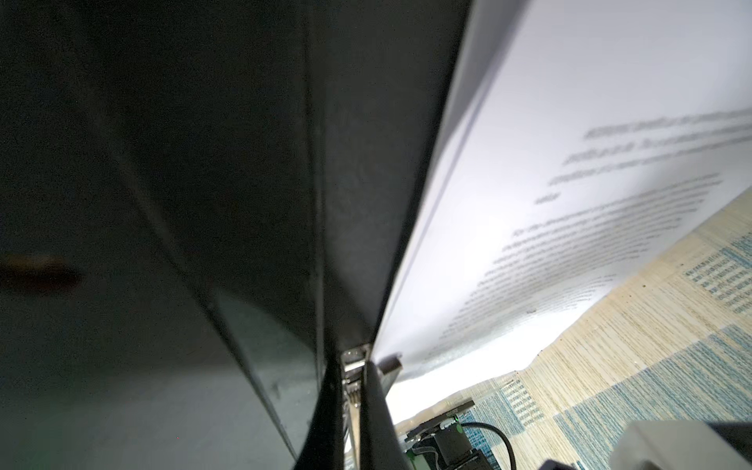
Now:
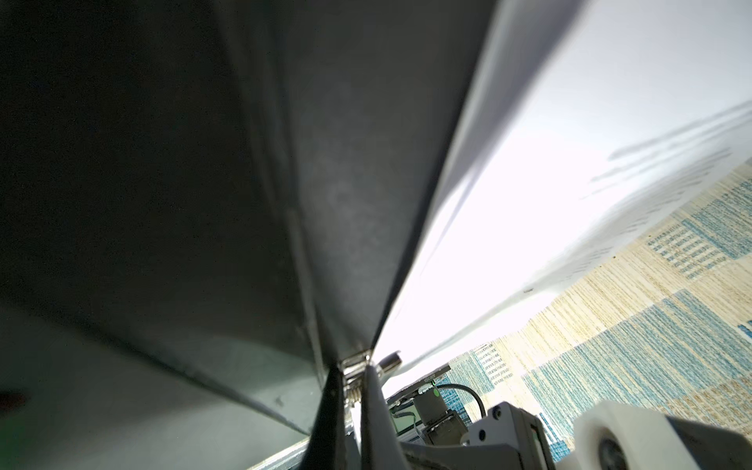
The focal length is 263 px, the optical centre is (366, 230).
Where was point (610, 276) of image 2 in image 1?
[646, 308]
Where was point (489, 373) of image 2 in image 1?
[517, 412]
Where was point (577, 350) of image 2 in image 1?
[615, 390]
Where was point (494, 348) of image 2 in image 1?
[522, 384]
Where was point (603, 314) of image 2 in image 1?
[642, 350]
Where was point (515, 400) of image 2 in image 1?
[548, 444]
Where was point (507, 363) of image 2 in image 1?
[537, 402]
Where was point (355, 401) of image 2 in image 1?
moved
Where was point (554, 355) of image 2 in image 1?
[589, 395]
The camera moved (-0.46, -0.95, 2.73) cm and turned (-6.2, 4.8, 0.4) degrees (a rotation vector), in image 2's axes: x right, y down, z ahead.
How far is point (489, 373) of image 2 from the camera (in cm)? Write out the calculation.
Match in image 1: (517, 412)
Lens distortion: small, but non-square pixels can throw off triangulation
Estimated depth ≈ 77.6 cm
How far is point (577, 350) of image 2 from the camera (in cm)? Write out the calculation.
Match in image 1: (615, 390)
Lens distortion: small, but non-square pixels can throw off triangulation
Estimated depth ≈ 63.5 cm
